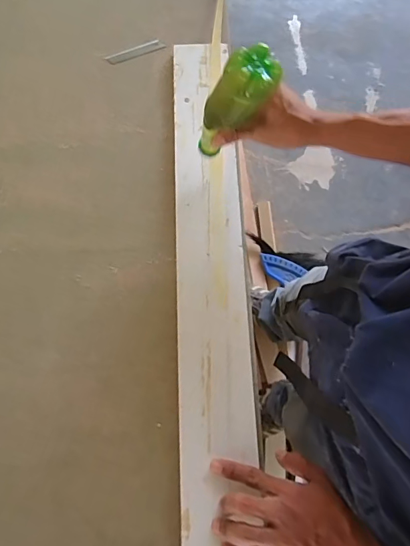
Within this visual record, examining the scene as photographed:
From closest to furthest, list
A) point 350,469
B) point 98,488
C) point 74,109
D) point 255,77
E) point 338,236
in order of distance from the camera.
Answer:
point 255,77 → point 350,469 → point 98,488 → point 74,109 → point 338,236

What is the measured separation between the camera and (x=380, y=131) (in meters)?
0.44

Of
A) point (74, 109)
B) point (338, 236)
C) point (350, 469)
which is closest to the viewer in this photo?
point (350, 469)

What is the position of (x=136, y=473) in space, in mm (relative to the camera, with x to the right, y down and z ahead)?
(-86, 233, 554)

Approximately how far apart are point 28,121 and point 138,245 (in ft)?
0.89

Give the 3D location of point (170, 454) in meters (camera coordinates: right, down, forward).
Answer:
(-0.046, 0.215, 0.566)

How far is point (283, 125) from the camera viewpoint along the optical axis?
1.512 ft

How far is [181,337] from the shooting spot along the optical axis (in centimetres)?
55.9

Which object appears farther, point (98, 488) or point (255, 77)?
point (98, 488)

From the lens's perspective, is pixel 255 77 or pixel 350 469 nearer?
pixel 255 77

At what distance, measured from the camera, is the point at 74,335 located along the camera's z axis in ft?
1.90

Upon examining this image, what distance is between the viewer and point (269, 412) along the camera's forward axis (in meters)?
1.22

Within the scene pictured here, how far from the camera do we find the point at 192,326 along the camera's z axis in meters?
0.56

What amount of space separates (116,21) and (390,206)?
1107 mm

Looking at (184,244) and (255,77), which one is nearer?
(255,77)

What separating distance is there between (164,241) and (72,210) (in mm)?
145

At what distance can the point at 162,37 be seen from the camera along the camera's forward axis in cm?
65.6

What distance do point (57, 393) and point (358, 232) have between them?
114.0cm

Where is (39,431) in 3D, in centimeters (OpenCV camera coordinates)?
(-21.0, 19.1, 55.3)

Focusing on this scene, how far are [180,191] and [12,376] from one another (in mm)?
334

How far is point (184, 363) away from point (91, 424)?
5.49 inches

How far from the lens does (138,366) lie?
582 mm

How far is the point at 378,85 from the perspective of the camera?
4.936 ft
